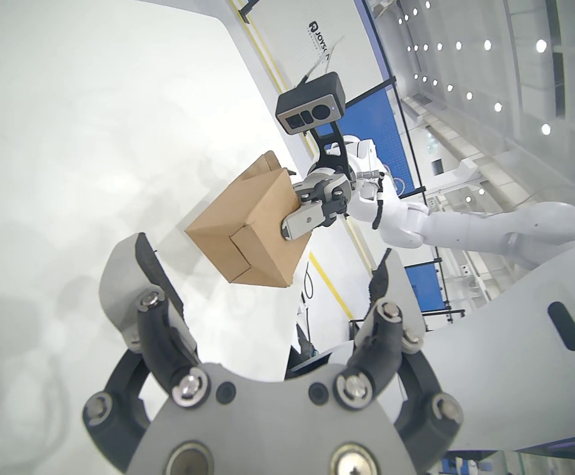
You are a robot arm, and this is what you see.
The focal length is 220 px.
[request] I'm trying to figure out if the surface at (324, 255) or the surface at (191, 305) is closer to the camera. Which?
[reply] surface at (191, 305)
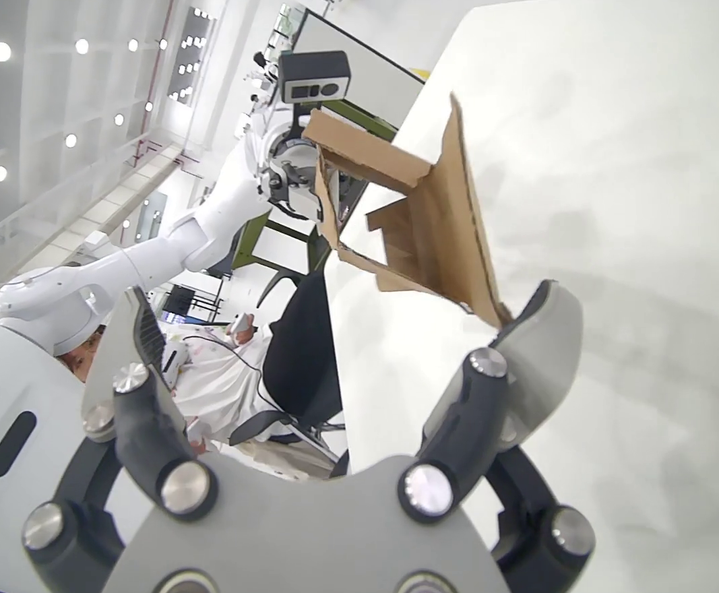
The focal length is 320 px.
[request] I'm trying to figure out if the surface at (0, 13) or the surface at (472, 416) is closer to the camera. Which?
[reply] surface at (472, 416)
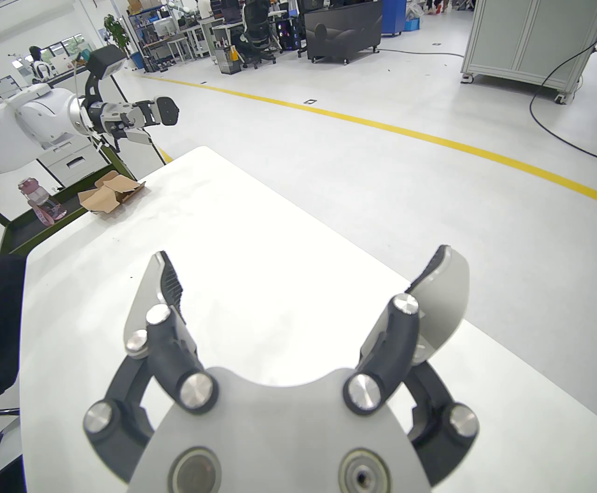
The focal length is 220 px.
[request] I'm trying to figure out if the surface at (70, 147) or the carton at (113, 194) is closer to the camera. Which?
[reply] carton at (113, 194)
